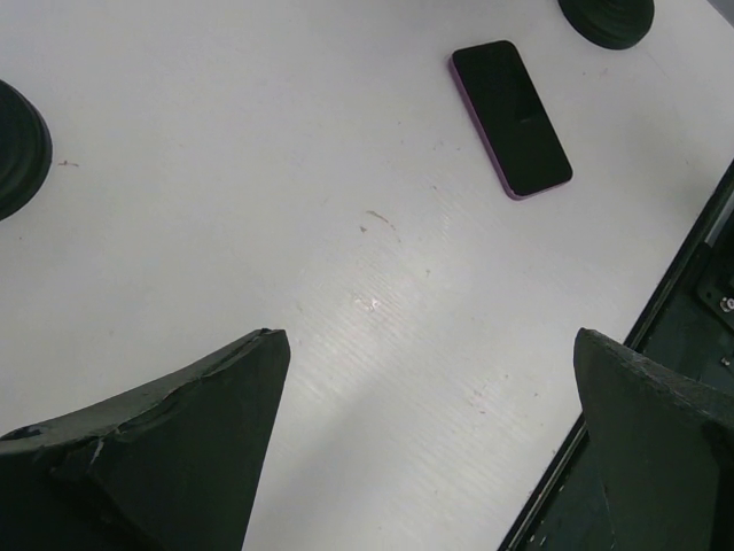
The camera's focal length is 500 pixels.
Operator: If this image were displayed mirrored, would the round-based black stand at pixel <614, 22> show up on the left or right half?
Robot: left
Operator: Would the phone at pixel <509, 115> be left of centre in a horizontally flipped copy of this image?
Robot: yes
